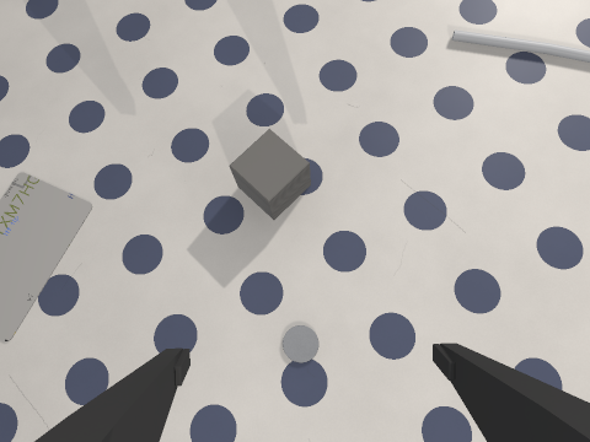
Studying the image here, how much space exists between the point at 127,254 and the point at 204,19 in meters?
0.163

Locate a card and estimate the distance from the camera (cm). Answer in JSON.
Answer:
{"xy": [12, 255], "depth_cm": 26.5}

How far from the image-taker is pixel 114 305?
0.254 meters

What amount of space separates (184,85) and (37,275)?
141mm

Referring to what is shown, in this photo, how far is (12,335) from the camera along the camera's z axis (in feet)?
0.823

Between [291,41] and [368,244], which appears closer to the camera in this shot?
[368,244]

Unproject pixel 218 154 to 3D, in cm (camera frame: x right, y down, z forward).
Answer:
(-4.5, -3.9, 28.0)

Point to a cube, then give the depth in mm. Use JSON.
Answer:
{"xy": [272, 173], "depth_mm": 241}

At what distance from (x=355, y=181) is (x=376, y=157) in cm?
1.9

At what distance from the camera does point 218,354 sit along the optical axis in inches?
9.56

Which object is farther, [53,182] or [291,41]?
[291,41]

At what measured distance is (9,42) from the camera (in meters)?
0.316

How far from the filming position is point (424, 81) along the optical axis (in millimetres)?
288

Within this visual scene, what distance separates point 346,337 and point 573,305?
4.51 inches

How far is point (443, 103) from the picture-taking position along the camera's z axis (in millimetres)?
282

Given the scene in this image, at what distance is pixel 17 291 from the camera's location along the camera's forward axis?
258mm

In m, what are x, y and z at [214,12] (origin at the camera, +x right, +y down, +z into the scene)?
(-0.053, -0.137, 0.314)

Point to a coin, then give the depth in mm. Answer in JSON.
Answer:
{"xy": [300, 344], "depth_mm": 240}

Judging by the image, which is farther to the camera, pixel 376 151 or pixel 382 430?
pixel 376 151

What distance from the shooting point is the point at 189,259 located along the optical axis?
260 mm
